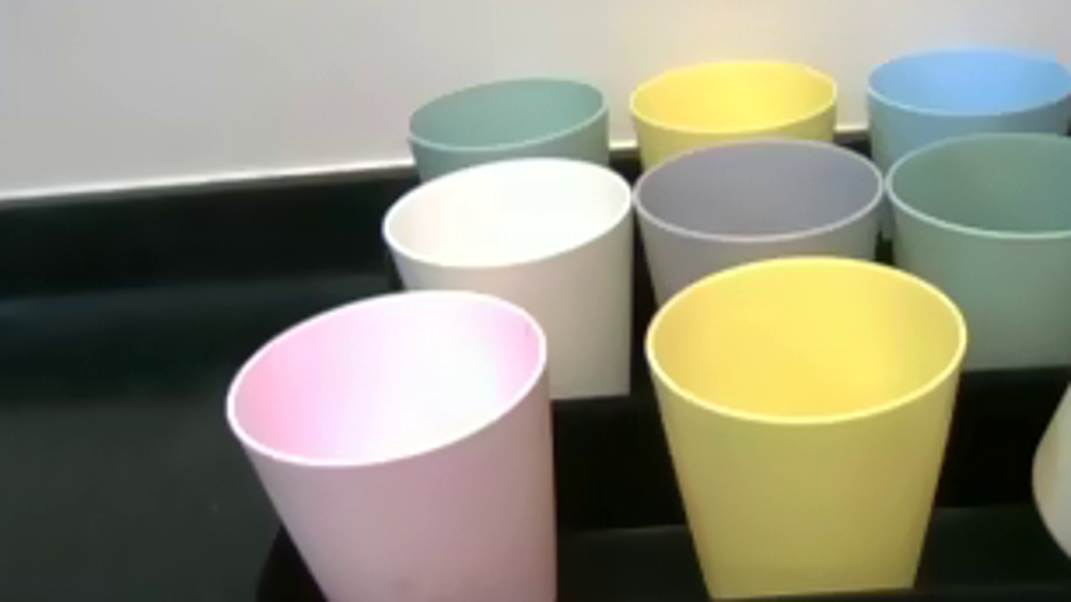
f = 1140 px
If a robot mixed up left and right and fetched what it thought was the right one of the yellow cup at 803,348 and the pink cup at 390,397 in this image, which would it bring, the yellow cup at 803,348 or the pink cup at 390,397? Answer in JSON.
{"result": "the pink cup"}
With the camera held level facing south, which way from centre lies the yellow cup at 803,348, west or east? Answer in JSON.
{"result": "west"}
